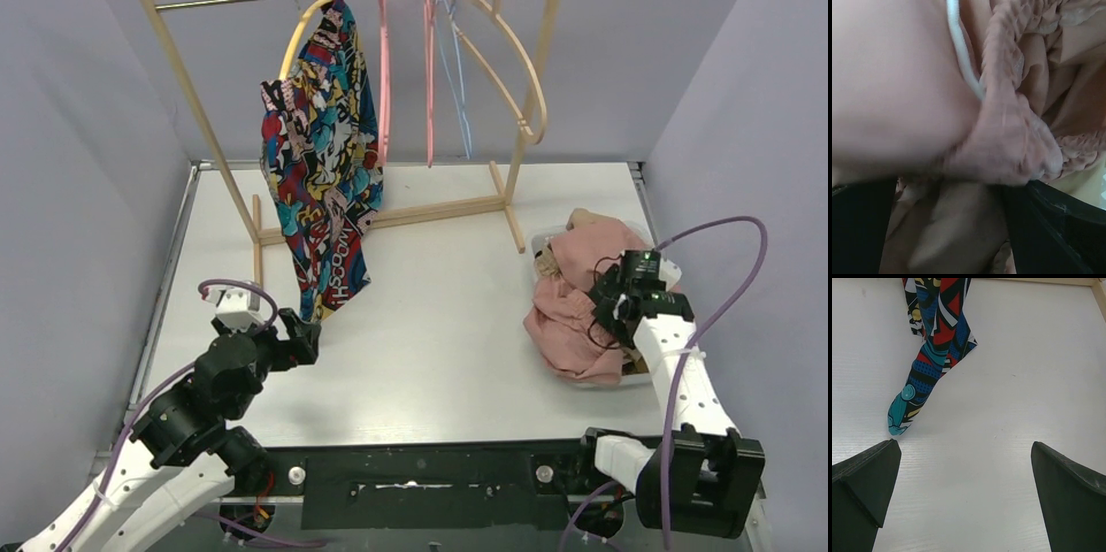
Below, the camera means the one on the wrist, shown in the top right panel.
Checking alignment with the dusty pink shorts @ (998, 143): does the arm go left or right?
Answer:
Right
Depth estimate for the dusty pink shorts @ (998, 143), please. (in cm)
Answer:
Approx. 9.1 centimetres
